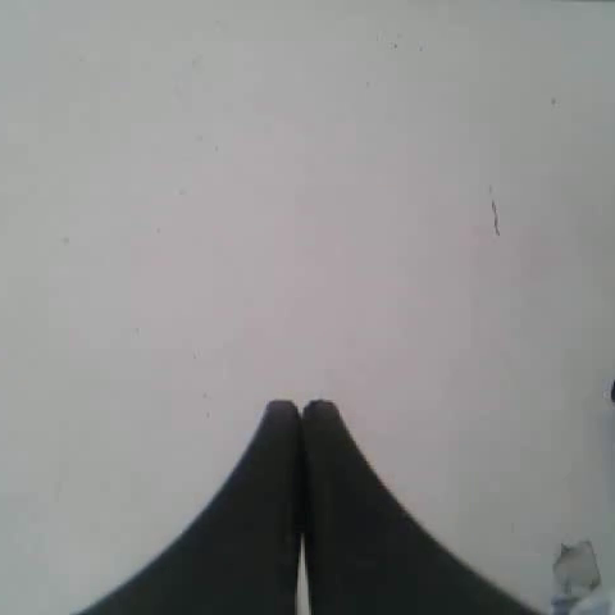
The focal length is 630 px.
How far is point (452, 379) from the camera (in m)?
0.348
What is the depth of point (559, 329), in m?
0.366
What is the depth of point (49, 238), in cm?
41.5
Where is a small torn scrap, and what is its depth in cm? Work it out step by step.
Location: (578, 579)
Endpoints: (554, 577), (600, 577)
Span in pixels = 600 - 554 = 46 px
Actual span ~ 2.1 cm
Distance = focal length * actual span / span in pixels = 630 * 2.1 / 46 = 28.8 cm
